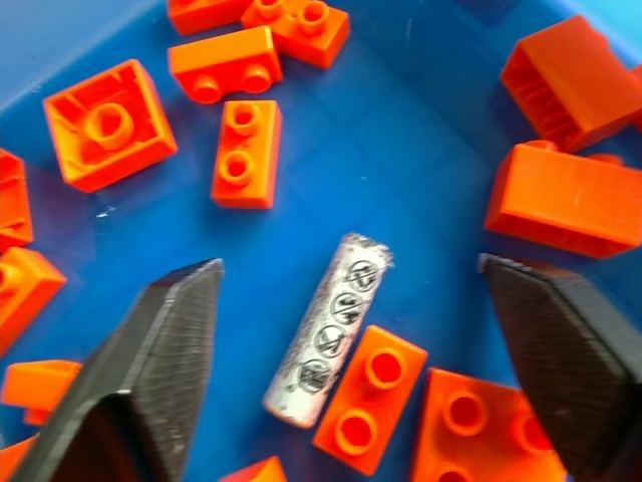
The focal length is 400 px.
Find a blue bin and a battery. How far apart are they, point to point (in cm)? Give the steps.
Blue bin: at (397, 136), depth ≈ 12.5 cm
Battery: at (304, 379), depth ≈ 9.7 cm
Gap across the image ≈ 7.3 cm
Depth gap = 12.5 − 9.7 = 2.8 cm
Straight-line distance = √(gap across the image² + depth gap²) = √(7.3² + 2.8²) = 7.8 cm
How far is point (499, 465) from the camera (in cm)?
8.7
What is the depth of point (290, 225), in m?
0.122
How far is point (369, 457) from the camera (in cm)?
9.4
